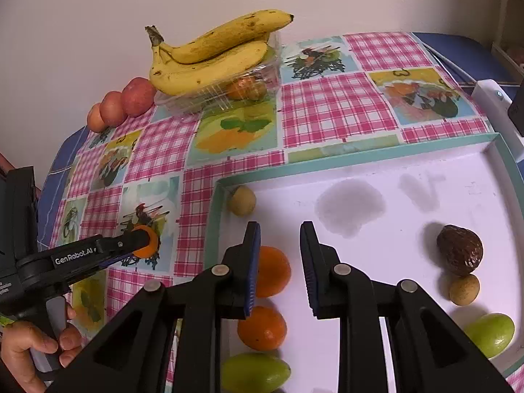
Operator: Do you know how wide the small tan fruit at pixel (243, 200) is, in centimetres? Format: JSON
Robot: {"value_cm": 2.4}
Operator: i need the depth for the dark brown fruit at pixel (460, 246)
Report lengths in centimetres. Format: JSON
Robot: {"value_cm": 11.3}
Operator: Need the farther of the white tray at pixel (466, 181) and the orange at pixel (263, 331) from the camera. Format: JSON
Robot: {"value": "white tray"}
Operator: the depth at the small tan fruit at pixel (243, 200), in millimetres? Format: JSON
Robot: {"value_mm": 194}
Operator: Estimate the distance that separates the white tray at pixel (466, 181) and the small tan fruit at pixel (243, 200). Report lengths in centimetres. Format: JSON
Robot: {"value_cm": 21.6}
